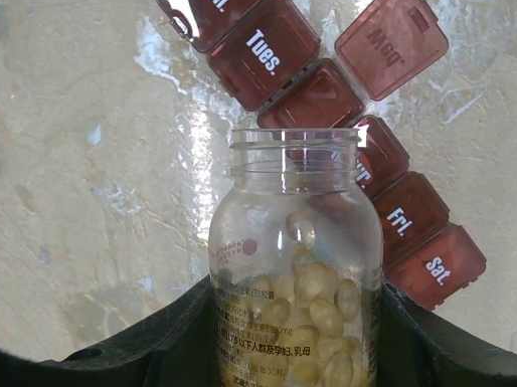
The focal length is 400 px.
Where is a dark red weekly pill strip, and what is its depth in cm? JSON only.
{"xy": [259, 41], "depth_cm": 14.9}
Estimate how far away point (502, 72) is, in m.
0.171
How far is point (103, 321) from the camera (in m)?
0.209
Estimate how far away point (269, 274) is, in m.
0.098
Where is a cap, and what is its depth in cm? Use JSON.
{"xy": [395, 40], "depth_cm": 13.2}
